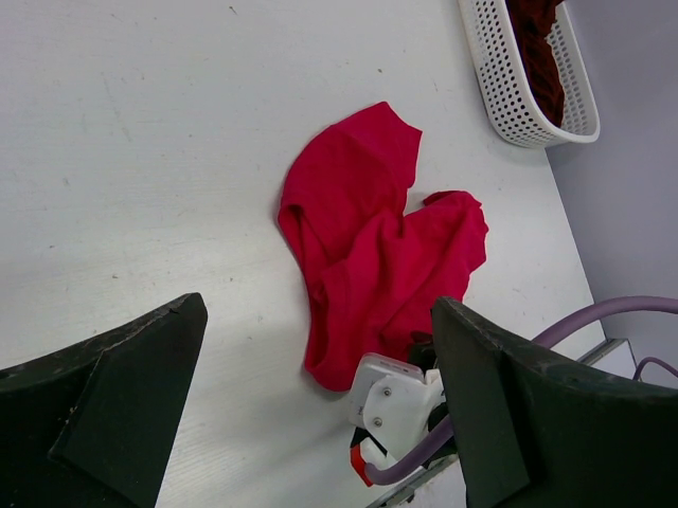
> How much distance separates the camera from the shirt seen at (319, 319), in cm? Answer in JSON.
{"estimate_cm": 40.8}
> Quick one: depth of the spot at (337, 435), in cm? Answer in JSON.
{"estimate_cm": 40.1}
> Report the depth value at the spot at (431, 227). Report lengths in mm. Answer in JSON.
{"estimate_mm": 460}
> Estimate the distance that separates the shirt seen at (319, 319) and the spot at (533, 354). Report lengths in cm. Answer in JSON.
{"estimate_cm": 32.5}
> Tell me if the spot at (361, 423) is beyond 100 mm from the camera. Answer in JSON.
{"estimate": true}
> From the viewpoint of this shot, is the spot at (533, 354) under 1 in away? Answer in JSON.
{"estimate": false}
